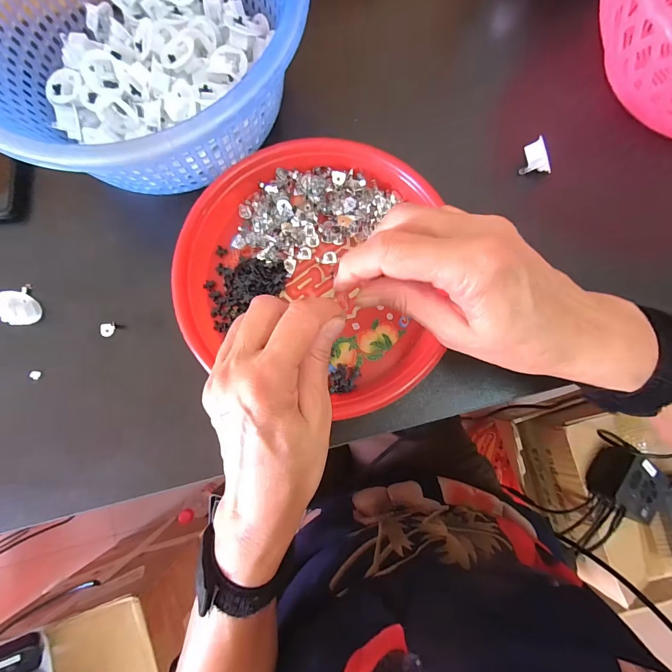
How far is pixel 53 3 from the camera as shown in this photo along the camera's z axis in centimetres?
32.1

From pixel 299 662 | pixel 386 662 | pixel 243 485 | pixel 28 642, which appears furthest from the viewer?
pixel 28 642

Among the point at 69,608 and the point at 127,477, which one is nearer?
the point at 127,477

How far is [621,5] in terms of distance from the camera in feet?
0.892

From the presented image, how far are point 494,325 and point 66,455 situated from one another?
359mm

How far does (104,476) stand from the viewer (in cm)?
30.3

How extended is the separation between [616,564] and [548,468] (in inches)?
5.68

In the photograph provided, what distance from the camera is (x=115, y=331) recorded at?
1.055ft

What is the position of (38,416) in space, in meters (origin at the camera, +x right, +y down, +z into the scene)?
(-0.265, 0.071, 0.309)

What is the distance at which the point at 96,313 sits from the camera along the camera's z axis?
0.319 meters

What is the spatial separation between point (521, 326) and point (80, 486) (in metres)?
0.361

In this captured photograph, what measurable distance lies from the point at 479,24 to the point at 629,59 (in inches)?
8.73

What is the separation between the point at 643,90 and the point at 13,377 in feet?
1.982

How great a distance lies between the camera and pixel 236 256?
12.69 inches

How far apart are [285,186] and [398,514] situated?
33.2 cm

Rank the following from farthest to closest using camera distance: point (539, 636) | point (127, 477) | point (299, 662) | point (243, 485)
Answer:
point (127, 477)
point (539, 636)
point (299, 662)
point (243, 485)

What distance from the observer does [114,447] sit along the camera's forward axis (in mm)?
310

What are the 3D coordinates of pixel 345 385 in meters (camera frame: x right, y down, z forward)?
(0.008, 0.042, 0.298)

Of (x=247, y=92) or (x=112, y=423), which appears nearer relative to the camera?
(x=247, y=92)

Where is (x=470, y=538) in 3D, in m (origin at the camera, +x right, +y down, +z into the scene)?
(0.117, 0.175, 0.300)

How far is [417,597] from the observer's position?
27.1cm

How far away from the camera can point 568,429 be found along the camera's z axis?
0.531m

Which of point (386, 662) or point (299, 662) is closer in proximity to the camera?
point (386, 662)
